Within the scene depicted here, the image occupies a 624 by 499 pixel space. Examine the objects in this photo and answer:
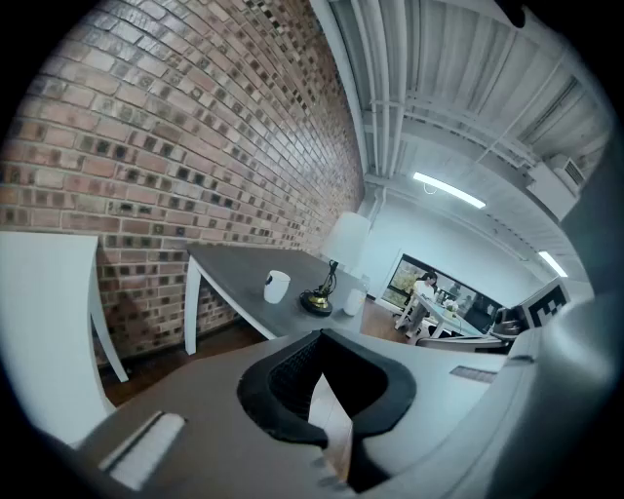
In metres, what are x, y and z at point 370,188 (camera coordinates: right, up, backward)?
(1.226, 1.380, -3.006)

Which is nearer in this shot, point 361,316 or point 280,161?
point 361,316

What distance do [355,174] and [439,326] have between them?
2.328m

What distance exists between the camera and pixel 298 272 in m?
0.874

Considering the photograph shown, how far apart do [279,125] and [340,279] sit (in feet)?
3.650

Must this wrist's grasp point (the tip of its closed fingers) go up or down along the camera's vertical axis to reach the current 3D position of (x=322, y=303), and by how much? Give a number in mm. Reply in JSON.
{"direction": "down", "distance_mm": 145}

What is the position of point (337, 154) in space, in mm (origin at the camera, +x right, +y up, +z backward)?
(237, 1029, -1398)

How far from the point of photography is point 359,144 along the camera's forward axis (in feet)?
5.718

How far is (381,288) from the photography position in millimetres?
3150

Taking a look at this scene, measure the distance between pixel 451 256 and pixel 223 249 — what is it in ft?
13.642

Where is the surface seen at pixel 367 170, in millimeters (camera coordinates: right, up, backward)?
(1005, 1580, -2582)

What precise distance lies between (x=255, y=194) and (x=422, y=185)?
10.034 ft

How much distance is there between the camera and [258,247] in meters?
1.023

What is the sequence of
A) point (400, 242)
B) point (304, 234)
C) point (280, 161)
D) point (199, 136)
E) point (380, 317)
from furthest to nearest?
point (400, 242), point (380, 317), point (304, 234), point (280, 161), point (199, 136)

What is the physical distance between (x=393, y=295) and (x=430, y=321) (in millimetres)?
1104

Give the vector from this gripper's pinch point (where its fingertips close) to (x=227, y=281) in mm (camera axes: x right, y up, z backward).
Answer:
(-311, -52, -350)

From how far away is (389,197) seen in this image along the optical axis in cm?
311.6

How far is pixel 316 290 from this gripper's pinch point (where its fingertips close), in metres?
0.464

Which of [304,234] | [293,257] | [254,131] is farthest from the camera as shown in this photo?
[304,234]

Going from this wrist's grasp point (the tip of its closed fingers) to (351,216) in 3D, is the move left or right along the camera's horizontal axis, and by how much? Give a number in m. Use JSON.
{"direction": "right", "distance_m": 0.114}

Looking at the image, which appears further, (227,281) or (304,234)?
(304,234)

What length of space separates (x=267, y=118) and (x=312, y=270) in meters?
0.980

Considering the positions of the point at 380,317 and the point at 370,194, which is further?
the point at 370,194

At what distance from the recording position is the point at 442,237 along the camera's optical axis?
2.782m

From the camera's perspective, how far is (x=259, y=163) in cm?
71.9

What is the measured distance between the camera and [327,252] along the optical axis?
19.23 inches

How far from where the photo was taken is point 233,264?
23.59 inches
